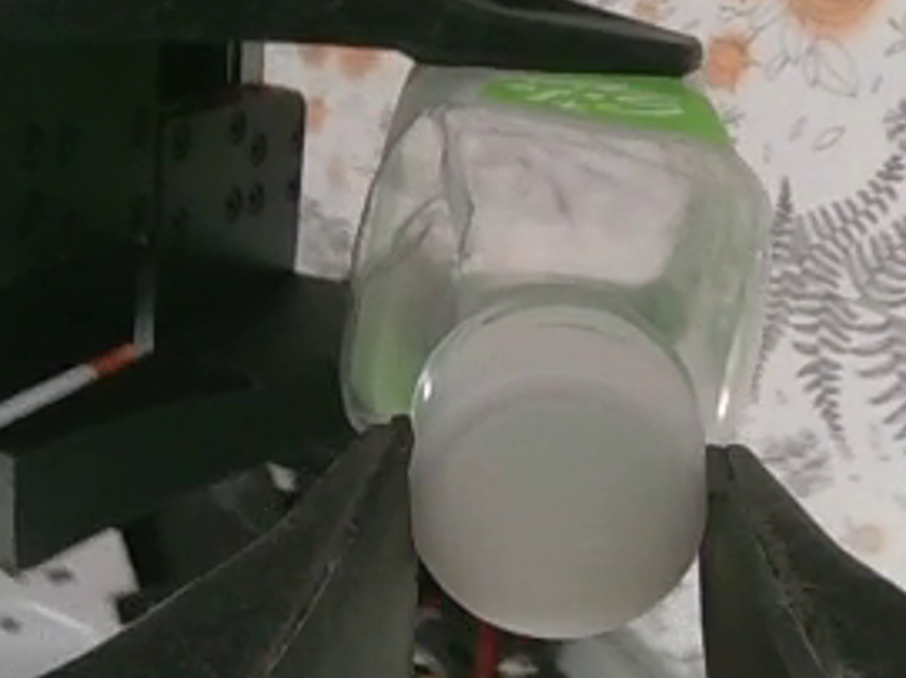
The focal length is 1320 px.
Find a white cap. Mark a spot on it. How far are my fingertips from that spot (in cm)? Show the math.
Where the fingertips would meet: pixel (566, 461), depth: about 14.9 cm
White cap: pixel (549, 465), depth: about 13.6 cm
Ahead = object depth - fingertip depth = 13.6 - 14.9 = -1.3 cm
Right of the fingertips: about -0.2 cm
Down from the fingertips: about -0.1 cm
Straight-line distance = sqrt(ahead^2 + right^2 + down^2) = sqrt((-1.3)^2 + (-0.2)^2 + (-0.1)^2) = 1.3 cm
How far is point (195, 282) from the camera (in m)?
0.242
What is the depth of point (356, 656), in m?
0.097
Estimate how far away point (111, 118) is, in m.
0.210
